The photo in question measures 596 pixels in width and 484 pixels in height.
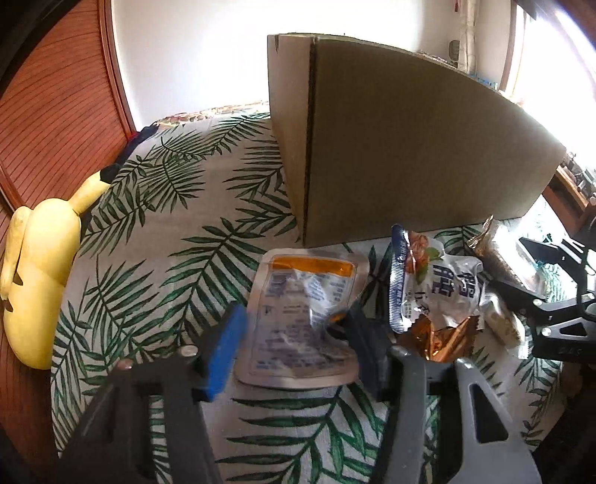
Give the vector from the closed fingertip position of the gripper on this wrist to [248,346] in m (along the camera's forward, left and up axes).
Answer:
(-0.019, 0.025, -0.018)

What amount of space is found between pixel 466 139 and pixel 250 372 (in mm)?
168

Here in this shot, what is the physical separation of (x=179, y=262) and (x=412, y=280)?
149mm

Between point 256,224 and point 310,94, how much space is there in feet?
0.346

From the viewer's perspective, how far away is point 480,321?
0.360 ft

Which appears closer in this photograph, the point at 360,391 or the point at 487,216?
the point at 360,391

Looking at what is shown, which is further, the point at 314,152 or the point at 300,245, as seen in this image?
the point at 300,245

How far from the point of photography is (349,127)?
0.265 ft

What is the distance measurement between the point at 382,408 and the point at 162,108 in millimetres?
2194

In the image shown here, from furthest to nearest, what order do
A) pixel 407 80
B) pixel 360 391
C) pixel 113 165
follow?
1. pixel 113 165
2. pixel 360 391
3. pixel 407 80

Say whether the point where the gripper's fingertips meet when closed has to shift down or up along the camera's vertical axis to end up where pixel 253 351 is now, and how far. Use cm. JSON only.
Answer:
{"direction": "down", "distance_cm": 2.0}

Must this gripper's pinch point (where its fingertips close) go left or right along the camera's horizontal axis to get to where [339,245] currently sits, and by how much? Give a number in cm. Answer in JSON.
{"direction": "right", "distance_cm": 2.9}

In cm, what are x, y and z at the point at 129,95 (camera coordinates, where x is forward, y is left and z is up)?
(120.6, 140.3, 128.1)

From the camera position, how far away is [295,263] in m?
0.142

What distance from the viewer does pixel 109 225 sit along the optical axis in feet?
0.533

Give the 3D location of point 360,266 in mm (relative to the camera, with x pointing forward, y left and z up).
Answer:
(141, -41, -12)

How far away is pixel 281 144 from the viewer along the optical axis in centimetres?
18.6

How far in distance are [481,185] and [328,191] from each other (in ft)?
0.394

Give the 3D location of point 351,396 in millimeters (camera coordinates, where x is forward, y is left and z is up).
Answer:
(96, -28, -76)

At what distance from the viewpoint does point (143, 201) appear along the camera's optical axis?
0.179 meters

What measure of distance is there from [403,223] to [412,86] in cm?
9.8

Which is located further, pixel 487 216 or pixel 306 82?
pixel 487 216

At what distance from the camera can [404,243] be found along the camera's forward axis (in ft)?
0.428

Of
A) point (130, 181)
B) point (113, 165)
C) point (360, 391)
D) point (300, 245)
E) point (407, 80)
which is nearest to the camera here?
point (407, 80)

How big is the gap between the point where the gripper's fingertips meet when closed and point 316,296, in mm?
13

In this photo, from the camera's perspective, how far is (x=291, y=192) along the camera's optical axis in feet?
0.507

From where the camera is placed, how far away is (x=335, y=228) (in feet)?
0.449
